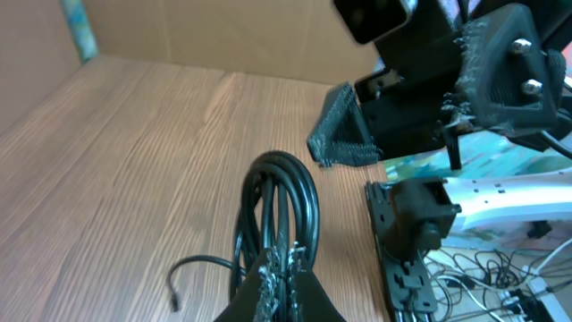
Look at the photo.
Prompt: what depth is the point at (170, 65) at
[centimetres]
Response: about 85.2 centimetres

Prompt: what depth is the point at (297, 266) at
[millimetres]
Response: about 79 millimetres

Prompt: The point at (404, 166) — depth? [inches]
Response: about 45.0 inches

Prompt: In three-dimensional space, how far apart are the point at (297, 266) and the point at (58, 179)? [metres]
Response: about 0.612 metres

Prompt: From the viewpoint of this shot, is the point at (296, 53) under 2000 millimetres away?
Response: yes

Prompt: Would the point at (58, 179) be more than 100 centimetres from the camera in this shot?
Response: no

